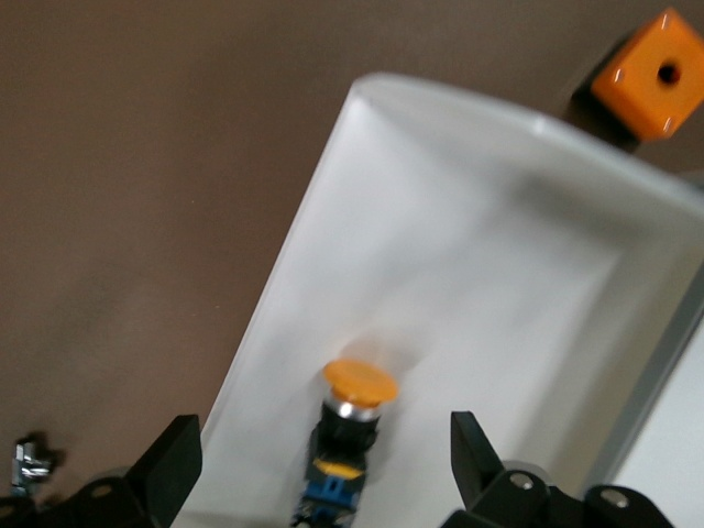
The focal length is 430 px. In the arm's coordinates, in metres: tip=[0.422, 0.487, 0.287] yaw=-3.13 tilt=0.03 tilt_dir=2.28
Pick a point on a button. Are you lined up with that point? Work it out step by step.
Button: at (361, 383)
Going straight down, the gripper lands at: (331, 350)
Gap right in the image: about 0.017 m
Gap up in the image: about -0.014 m
Image right, in the arm's axes = (cos(yaw), sin(yaw)) = (cos(-3.13), sin(-3.13)) = (-1.000, -0.012)
Image up, in the arm's axes = (-sin(yaw), cos(yaw)) = (0.012, -1.000)
Move = gap right * image right + gap up * image up = 0.017 * (-1.000, -0.012) + (-0.014) * (0.012, -1.000) = (-0.017, 0.014) m
Goal = tip + move = (0.422, 0.487) + (-0.017, 0.014) = (0.405, 0.501) m
Distance to move = sqrt((-0.017)^2 + 0.014^2) = 0.022 m
Lined up (within 0.02 m)? 0.022 >= 0.02, so no
